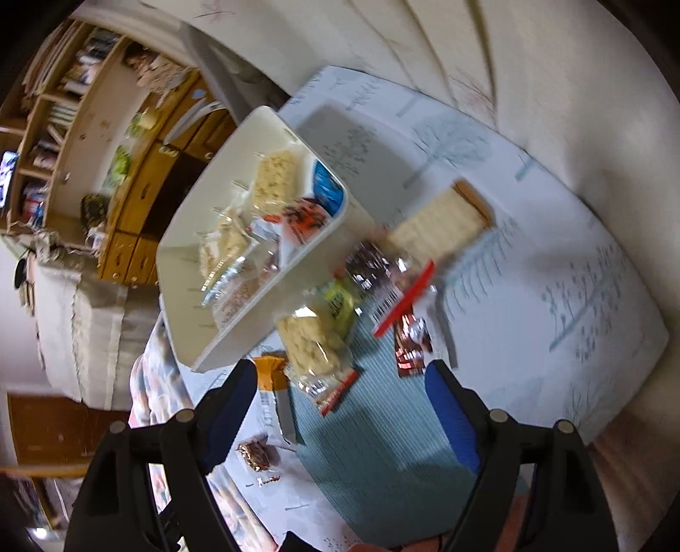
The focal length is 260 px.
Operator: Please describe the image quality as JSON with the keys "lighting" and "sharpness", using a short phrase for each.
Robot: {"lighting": "indoor, adequate with soft shadows", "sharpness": "somewhat soft"}
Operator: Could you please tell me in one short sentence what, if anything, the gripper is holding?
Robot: The gripper isn't holding anything; its fingers are open and apart.
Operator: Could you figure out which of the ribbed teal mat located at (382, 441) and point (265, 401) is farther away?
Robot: Looks like point (265, 401).
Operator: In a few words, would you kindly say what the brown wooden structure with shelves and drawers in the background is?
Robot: A wooden desk with shelves
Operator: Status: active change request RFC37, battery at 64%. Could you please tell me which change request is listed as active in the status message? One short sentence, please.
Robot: The active change request is RFC37.
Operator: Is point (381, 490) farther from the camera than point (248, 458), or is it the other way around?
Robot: That's point (248, 458).
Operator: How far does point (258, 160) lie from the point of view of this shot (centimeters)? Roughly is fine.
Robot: Looks like 35 centimeters.
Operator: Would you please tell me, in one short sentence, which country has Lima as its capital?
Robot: Lima is the capital of Peru.
